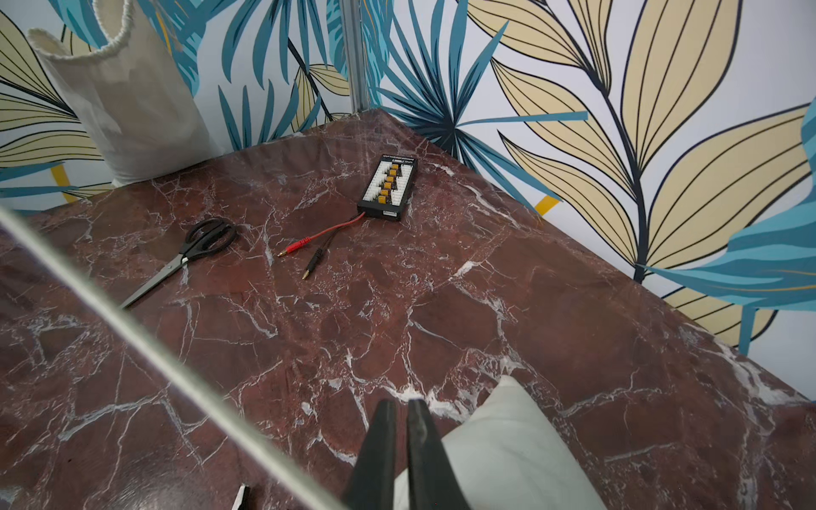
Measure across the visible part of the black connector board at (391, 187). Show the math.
Real size ≈ 7.1 cm
Edges: (369, 180), (409, 193)
Size in pixels = sqrt((409 - 369)^2 + (193 - 180)^2) = 42 px
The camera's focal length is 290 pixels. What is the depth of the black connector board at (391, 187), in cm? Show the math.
Distance = focal length * real size / size in pixels = 290 * 7.1 / 42 = 49.0 cm
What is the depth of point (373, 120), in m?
0.650
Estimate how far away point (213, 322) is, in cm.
32.6
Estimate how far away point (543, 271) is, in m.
0.373
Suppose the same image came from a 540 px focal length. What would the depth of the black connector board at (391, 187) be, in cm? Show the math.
Distance = focal length * real size / size in pixels = 540 * 7.1 / 42 = 91.3 cm
